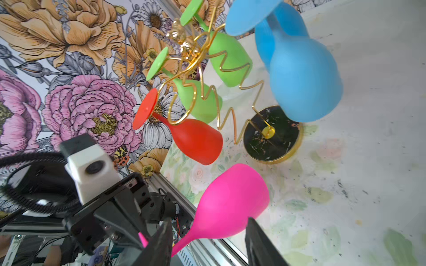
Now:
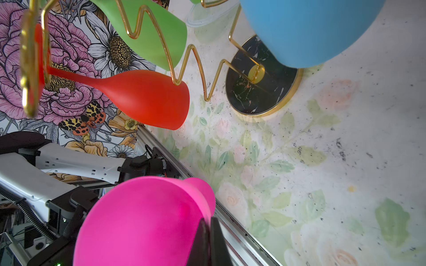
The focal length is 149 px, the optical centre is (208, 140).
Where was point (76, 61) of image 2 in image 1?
[122, 114]
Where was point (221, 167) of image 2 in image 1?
hidden
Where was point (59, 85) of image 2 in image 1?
[102, 130]
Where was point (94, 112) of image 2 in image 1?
[120, 155]
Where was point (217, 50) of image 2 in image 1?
[235, 115]
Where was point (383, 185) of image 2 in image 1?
[382, 216]
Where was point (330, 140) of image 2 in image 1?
[332, 181]
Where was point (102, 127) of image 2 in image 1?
[122, 169]
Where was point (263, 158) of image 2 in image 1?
[278, 199]
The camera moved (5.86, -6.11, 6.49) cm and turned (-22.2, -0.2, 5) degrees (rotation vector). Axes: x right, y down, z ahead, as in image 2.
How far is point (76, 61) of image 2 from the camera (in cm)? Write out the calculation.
Match in image 1: (122, 114)
Lens distortion: small, but non-square pixels can throw off triangulation
Estimated depth ≈ 53.5 cm
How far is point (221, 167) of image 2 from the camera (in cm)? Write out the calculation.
Match in image 1: hidden, so can't triangulate
Estimated depth ≈ 37.5 cm
